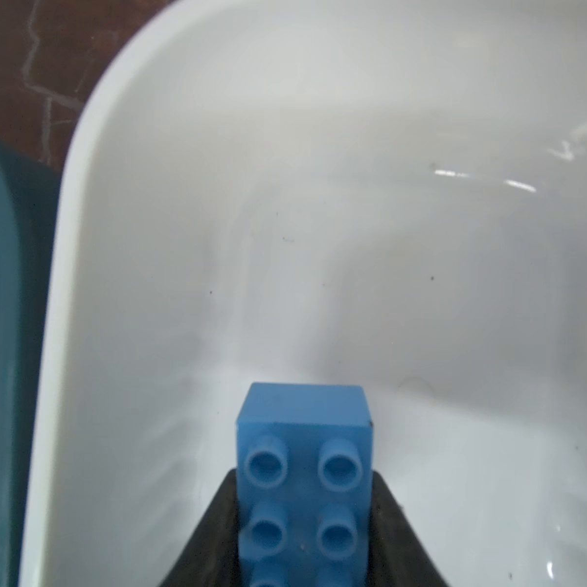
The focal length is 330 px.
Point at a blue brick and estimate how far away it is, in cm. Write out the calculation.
Pixel: (302, 458)
Edge pixels: (237, 484), (372, 484)
Apparent span = 372 - 237 = 135 px
Real span ~ 3.1 cm
Depth = focal length * real span / apparent span = 330 * 3.1 / 135 = 7.6 cm
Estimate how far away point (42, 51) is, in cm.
14.1
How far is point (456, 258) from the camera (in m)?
0.120
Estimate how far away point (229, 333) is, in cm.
13.0
